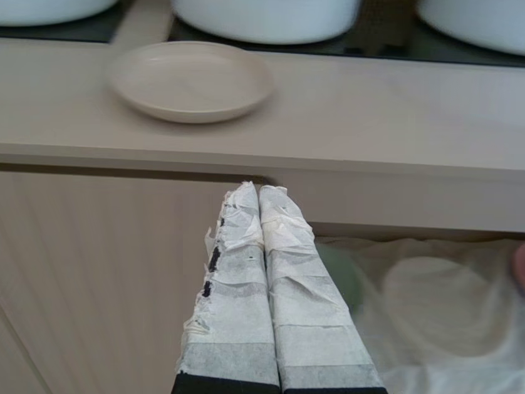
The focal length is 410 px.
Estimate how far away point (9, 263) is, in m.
0.553
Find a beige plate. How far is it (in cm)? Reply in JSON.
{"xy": [190, 82], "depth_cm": 53.2}
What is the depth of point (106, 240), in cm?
51.7
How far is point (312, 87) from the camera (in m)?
0.543
